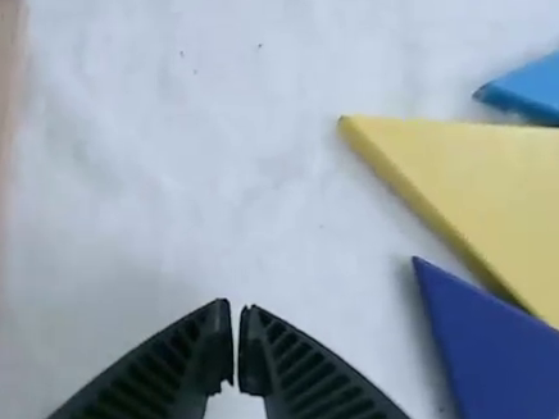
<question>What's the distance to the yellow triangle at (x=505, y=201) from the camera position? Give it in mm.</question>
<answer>150 millimetres from the camera.</answer>
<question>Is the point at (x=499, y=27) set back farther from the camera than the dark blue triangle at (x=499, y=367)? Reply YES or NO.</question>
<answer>YES</answer>
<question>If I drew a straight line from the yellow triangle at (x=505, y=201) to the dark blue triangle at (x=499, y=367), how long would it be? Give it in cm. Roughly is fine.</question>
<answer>That's roughly 4 centimetres.</answer>
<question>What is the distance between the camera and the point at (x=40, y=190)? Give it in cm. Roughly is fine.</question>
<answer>The camera is 15 centimetres from the point at (x=40, y=190).</answer>
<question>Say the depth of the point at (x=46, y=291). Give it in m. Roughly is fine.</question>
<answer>The depth is 0.14 metres.</answer>
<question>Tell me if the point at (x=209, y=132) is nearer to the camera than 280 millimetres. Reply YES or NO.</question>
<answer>YES</answer>
